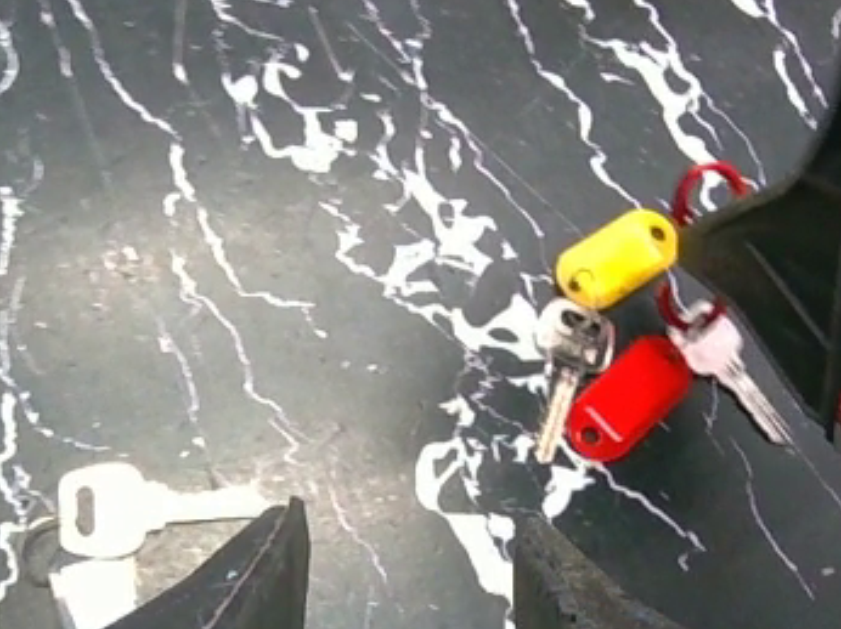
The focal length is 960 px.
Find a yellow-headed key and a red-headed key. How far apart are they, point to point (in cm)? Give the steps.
Yellow-headed key: pixel (621, 256), depth ≈ 30.2 cm
Red-headed key: pixel (642, 387), depth ≈ 28.6 cm
Difference in the image plane ≈ 4.2 cm
Depth difference = 30.2 - 28.6 = 1.6 cm
Straight-line distance = √(difference in the image plane² + depth difference²) = √(4.2² + 1.6²) = 4.5 cm
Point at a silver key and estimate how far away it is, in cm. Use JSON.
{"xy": [713, 346], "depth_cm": 29.5}
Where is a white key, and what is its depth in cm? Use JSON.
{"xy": [113, 508], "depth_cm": 25.1}
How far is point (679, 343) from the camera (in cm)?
29.0
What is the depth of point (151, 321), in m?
0.27
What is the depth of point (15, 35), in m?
0.28
